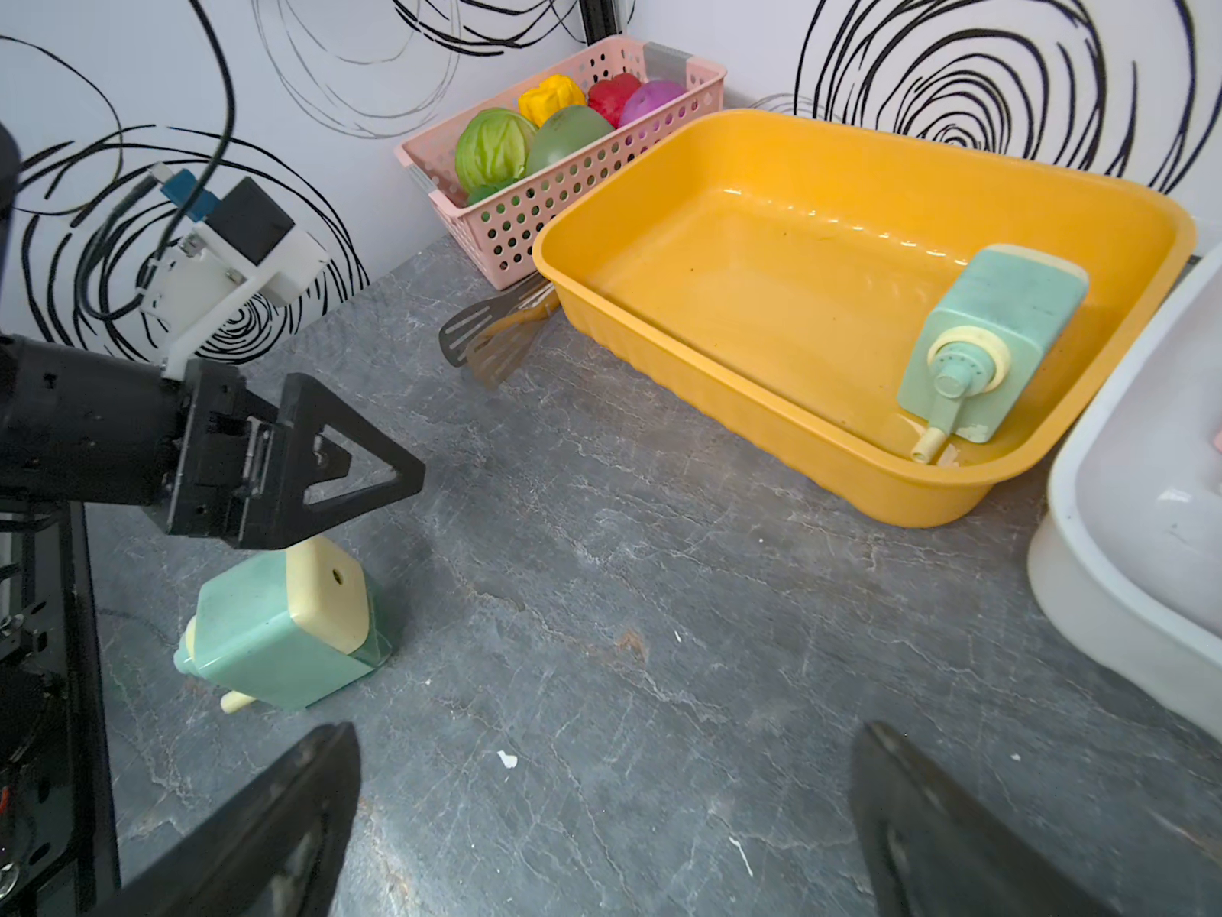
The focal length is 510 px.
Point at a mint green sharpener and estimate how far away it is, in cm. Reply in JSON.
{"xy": [283, 638], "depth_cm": 24.8}
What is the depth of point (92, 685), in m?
0.341
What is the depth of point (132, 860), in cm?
27.2
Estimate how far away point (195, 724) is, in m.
0.311
